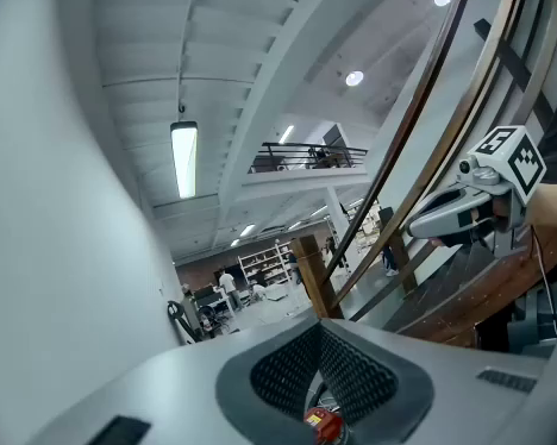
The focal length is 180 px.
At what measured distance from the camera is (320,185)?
4.114 metres

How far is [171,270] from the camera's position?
2946 mm

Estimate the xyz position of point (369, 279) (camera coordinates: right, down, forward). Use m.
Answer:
(2.034, 1.299, 3.582)

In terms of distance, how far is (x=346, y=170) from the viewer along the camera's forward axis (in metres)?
4.627

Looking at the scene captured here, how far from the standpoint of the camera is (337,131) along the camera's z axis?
572.1 cm

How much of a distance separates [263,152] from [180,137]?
312.5 cm

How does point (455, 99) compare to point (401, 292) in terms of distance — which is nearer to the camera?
point (455, 99)

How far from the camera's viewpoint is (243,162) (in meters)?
2.118

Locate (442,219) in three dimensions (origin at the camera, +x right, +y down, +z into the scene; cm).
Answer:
(18.0, -0.6, 14.8)

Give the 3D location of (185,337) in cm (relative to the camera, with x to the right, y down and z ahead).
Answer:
(-115.0, 130.9, 183.3)

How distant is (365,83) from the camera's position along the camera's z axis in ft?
14.325

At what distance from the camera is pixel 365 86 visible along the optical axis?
14.601 ft

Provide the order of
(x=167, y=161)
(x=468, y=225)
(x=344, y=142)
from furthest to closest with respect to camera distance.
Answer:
1. (x=344, y=142)
2. (x=167, y=161)
3. (x=468, y=225)

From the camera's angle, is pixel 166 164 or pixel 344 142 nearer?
pixel 166 164

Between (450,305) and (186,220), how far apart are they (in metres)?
4.378

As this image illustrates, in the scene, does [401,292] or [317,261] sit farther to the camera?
[401,292]

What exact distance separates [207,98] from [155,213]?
2164mm

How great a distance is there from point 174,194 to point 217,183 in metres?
0.677

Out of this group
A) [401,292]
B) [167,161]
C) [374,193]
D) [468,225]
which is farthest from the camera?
[401,292]

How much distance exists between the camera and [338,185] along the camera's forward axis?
4.366 meters

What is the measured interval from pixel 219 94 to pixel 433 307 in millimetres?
2149

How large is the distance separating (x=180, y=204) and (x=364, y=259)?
300.1cm

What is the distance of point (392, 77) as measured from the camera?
4.133 m
